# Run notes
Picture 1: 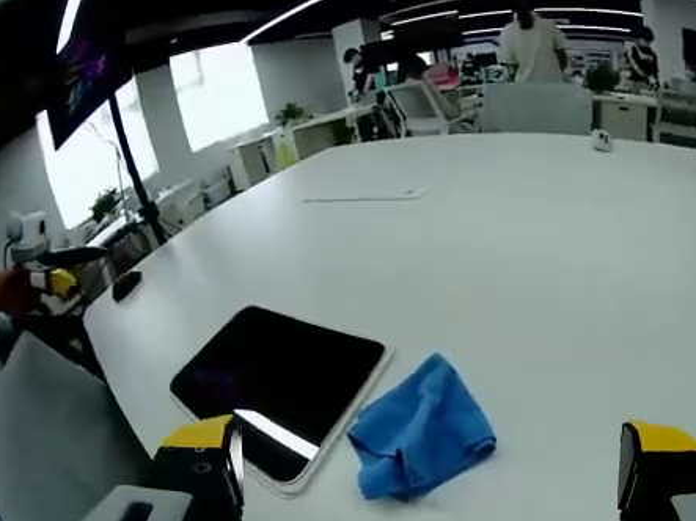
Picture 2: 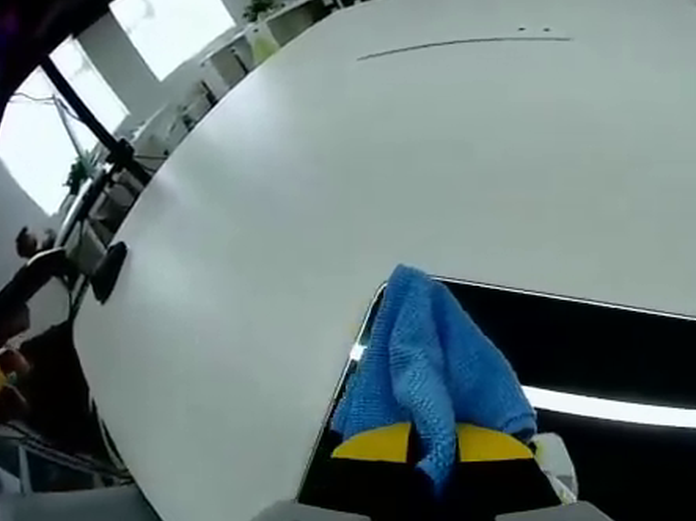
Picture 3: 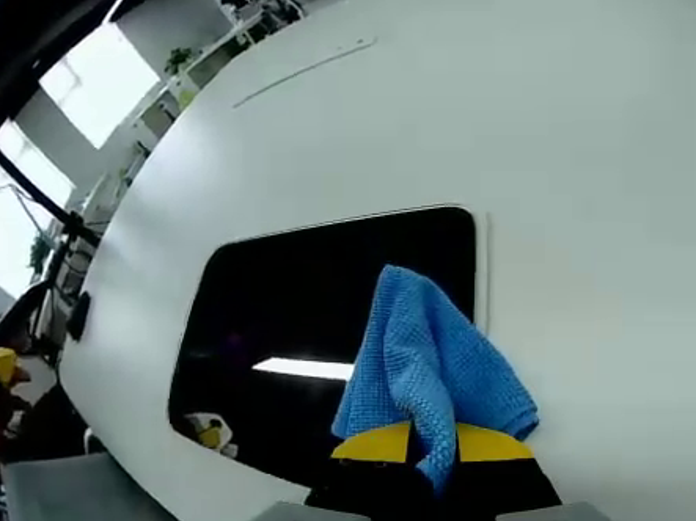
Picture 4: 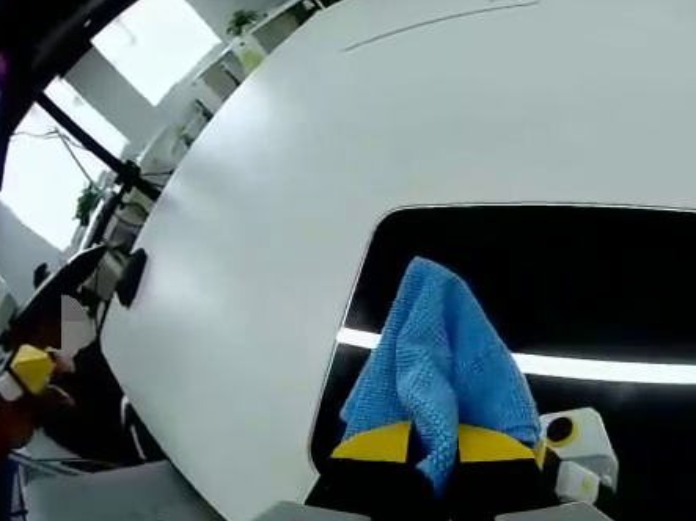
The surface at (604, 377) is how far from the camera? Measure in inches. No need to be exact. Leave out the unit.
4
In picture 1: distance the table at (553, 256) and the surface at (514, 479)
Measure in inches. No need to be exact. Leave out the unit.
11
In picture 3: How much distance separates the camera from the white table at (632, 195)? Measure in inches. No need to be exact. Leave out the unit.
5
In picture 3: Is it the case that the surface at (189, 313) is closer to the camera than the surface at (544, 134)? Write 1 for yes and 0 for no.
0
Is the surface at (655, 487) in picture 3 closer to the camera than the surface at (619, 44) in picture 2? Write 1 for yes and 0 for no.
1
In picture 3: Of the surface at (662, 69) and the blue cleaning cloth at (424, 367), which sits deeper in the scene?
surface at (662, 69)
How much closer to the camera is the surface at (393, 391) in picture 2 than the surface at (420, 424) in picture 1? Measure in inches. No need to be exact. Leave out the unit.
3
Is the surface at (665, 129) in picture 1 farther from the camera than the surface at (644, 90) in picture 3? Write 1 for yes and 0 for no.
1
